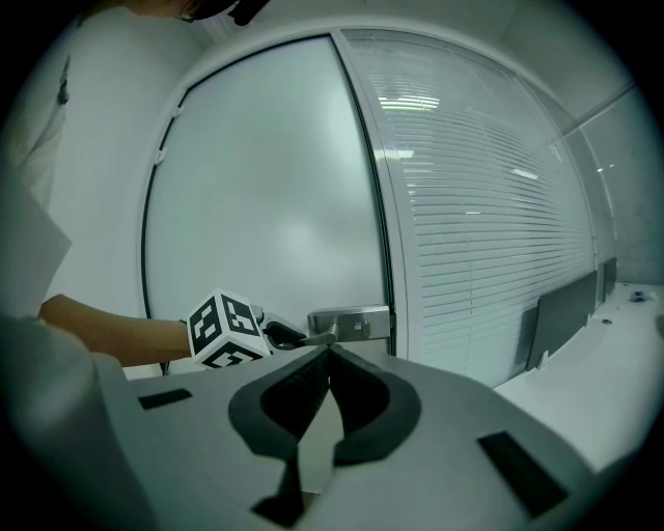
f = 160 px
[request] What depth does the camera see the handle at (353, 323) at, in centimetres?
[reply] I'd estimate 31.6 centimetres.
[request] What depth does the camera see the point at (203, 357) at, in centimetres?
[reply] I'd estimate 12.4 centimetres.
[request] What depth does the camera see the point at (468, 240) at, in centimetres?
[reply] I'd estimate 28.9 centimetres.
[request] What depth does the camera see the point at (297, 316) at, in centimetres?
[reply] I'd estimate 34.4 centimetres.
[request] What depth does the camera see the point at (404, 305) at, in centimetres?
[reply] I'd estimate 29.1 centimetres.
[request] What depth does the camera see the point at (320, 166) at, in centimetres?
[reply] I'd estimate 33.4 centimetres.
